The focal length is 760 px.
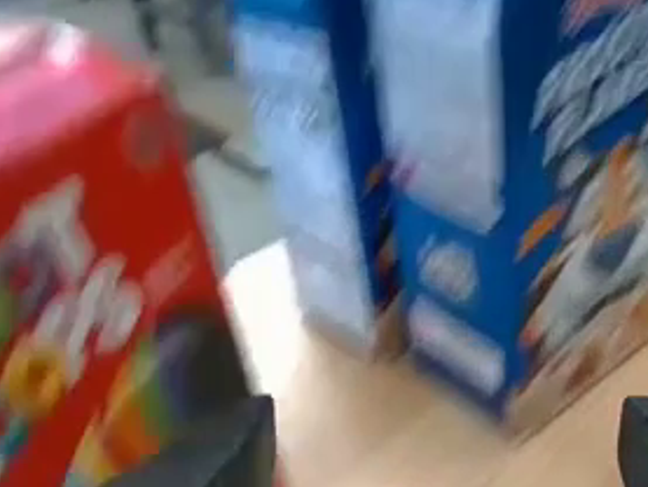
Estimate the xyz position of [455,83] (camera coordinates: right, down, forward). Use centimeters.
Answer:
(2.6, -3.2, 15.2)

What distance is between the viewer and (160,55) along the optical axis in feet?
12.537

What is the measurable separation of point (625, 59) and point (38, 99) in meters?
0.118

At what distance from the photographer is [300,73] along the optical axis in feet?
0.612

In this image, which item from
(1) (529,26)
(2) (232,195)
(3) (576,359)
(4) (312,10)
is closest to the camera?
(1) (529,26)

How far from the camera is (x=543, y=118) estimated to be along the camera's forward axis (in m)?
0.151

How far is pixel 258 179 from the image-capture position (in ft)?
8.450

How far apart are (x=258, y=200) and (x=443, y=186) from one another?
7.576 feet

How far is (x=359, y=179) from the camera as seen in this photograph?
19.4 centimetres

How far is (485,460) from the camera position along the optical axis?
192 millimetres

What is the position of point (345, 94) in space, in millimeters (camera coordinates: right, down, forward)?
(5, -35, 182)

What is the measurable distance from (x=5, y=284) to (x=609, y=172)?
12.8cm

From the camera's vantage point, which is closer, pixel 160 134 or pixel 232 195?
pixel 160 134

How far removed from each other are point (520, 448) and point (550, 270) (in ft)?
0.174

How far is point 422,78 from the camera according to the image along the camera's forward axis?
0.526 feet

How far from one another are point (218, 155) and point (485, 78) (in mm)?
2687

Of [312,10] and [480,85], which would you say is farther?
[312,10]

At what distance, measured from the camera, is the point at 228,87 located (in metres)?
3.343

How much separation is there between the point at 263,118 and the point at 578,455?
0.401 feet

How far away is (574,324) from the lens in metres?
0.186

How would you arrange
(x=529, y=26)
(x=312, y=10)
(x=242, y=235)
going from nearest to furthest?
1. (x=529, y=26)
2. (x=312, y=10)
3. (x=242, y=235)

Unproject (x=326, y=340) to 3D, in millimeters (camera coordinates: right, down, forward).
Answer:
(1, 31, 243)

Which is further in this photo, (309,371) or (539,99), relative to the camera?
(309,371)
